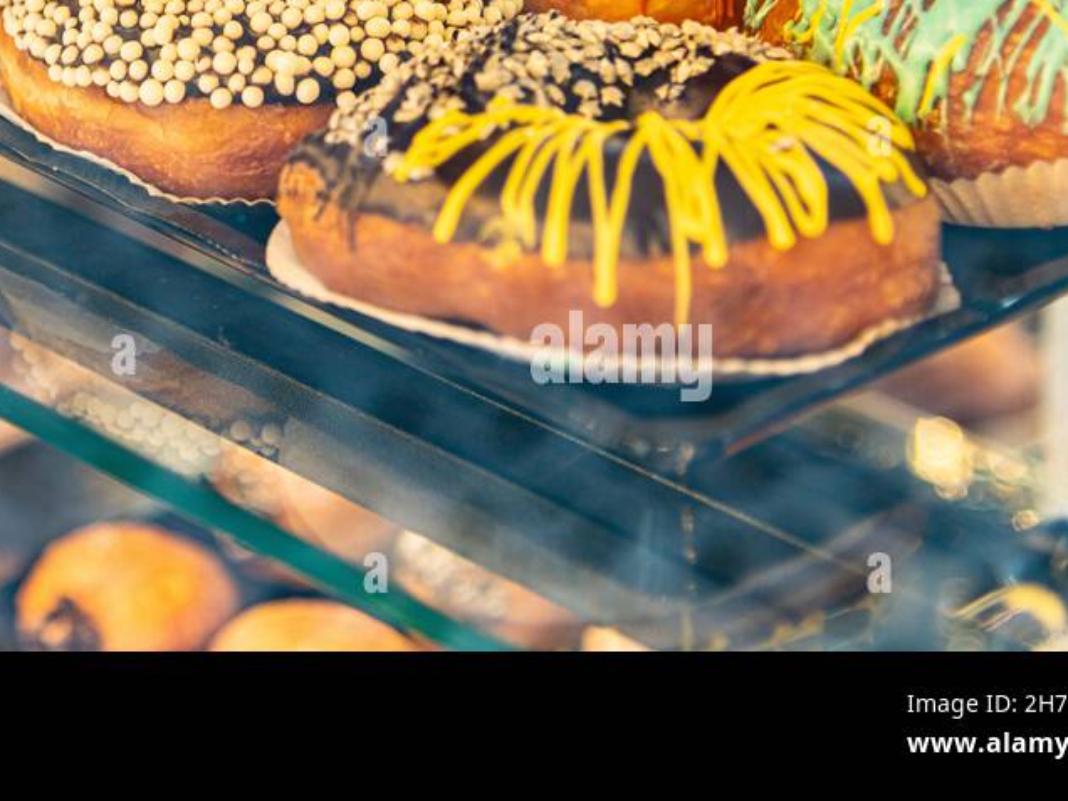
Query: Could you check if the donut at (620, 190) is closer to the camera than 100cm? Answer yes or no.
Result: yes
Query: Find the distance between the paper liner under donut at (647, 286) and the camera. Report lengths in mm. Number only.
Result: 568
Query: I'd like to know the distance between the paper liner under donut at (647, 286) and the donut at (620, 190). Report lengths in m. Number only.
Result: 0.015
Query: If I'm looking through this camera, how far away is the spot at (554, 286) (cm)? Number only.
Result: 57.1
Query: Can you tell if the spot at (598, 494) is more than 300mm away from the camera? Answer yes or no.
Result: yes
